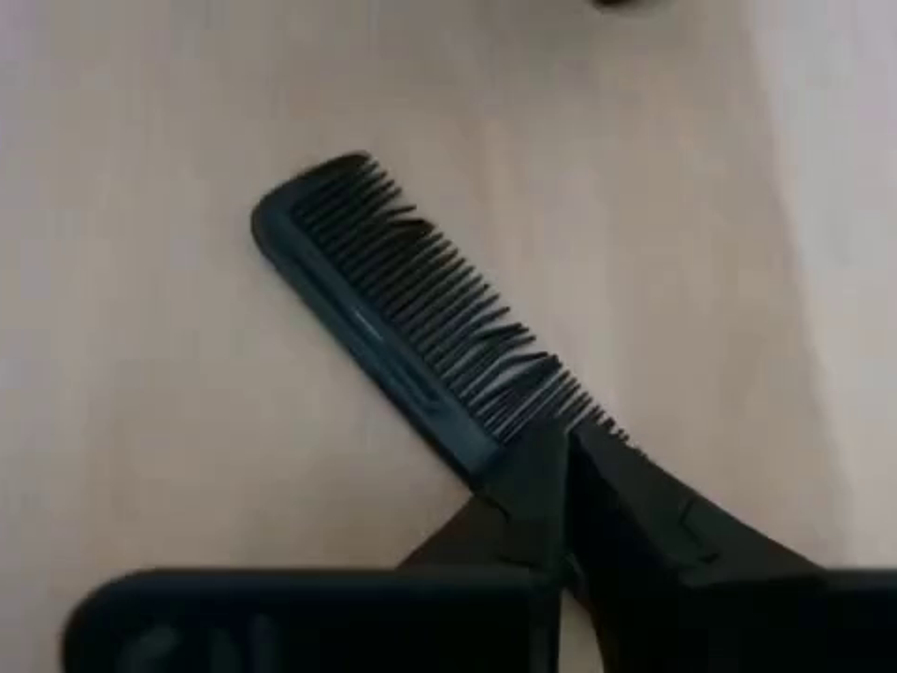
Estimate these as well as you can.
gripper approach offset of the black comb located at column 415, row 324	14mm
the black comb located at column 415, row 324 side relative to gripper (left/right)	Left
